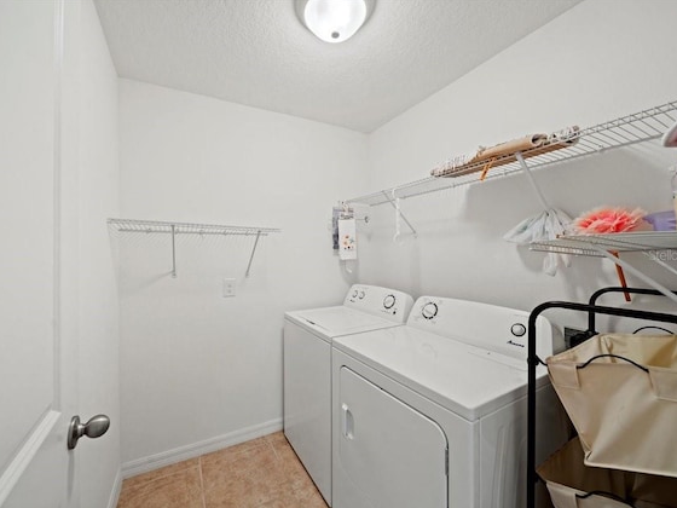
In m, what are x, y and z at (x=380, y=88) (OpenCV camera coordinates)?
(0.28, -1.16, 1.98)

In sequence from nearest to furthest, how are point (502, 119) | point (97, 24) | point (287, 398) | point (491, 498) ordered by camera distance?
1. point (491, 498)
2. point (97, 24)
3. point (502, 119)
4. point (287, 398)

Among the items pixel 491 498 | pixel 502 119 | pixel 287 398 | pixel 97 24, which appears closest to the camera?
pixel 491 498

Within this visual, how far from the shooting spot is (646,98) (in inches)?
47.1

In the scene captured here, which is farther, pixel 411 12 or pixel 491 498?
pixel 411 12

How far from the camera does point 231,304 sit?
2020mm

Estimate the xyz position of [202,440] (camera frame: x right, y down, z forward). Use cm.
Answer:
(-96, 130, 189)

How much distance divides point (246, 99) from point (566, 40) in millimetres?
1891

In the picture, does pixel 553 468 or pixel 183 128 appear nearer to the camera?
pixel 553 468

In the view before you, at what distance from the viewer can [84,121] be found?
1.04 m

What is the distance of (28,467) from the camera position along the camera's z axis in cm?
44

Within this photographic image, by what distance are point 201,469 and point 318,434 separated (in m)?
0.87

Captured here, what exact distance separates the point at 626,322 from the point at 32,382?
6.25ft

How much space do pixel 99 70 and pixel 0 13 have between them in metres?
1.22

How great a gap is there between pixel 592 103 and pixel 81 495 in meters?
2.60

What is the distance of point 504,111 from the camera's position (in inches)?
64.9

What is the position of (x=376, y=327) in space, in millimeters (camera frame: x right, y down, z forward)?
(228, 456, 1752)

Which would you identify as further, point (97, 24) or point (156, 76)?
point (156, 76)

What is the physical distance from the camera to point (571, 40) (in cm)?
139

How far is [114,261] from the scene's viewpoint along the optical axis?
1.54 meters

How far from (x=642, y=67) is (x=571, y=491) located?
160 cm

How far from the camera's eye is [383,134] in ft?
8.27

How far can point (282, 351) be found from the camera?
7.25 ft
